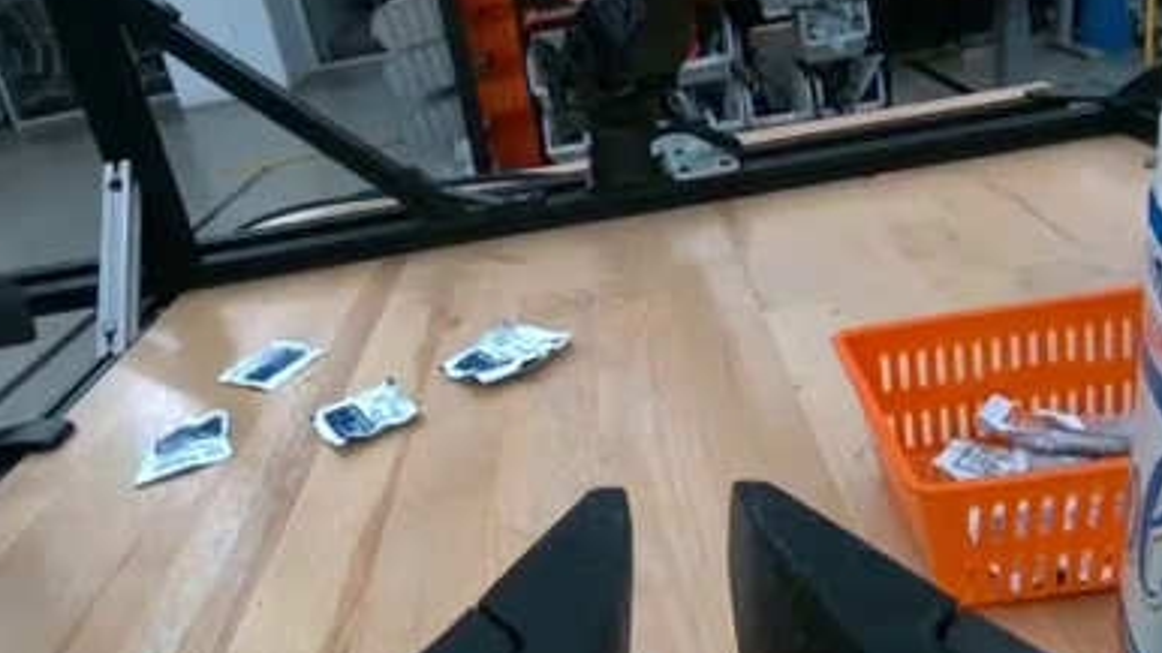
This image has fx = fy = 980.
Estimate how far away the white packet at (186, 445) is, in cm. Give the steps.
True span ~ 4.5 cm
Edges: (144, 460), (227, 432)
Span in pixels = sqrt((227 - 144)**2 + (460 - 432)**2) = 88 px
Distance from the camera = focal length * true span / span in pixels = 980 * 4.5 / 88 = 50.1 cm
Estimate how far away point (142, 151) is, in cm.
72.3
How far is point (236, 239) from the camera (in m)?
0.801
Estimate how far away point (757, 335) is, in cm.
51.8
